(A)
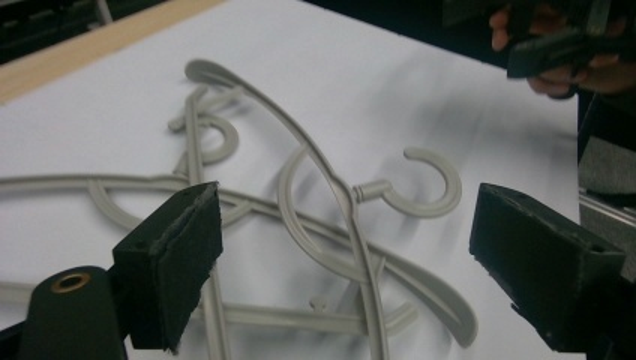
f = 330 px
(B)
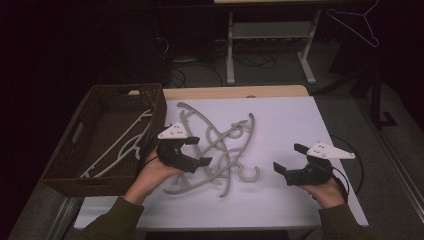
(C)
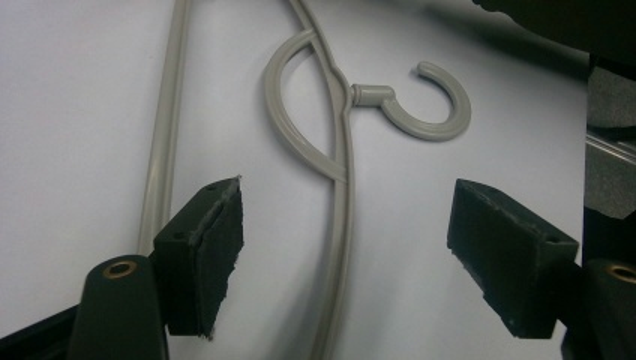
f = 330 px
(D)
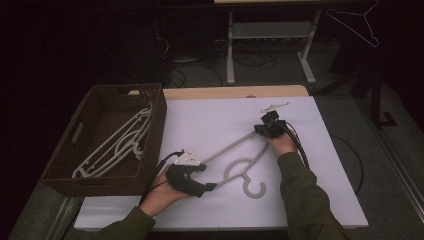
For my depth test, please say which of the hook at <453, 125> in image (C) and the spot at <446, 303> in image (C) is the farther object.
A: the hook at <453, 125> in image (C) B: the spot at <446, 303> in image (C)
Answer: A: the hook at <453, 125> in image (C)
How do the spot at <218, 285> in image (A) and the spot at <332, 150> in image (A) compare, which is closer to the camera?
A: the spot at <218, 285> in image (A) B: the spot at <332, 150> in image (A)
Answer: A: the spot at <218, 285> in image (A)
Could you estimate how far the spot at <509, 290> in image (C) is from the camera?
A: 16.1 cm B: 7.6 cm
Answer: B: 7.6 cm
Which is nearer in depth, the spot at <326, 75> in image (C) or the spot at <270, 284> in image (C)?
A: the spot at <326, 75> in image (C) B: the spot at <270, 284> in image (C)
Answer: B: the spot at <270, 284> in image (C)
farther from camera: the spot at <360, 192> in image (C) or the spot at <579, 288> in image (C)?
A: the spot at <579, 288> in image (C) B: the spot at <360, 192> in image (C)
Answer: B: the spot at <360, 192> in image (C)
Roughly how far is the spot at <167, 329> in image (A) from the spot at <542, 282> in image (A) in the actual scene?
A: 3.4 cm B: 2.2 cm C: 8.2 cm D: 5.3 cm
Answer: C: 8.2 cm
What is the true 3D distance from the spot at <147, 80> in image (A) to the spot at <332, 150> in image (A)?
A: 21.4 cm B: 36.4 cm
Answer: A: 21.4 cm
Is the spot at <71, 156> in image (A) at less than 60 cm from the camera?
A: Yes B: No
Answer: A: Yes
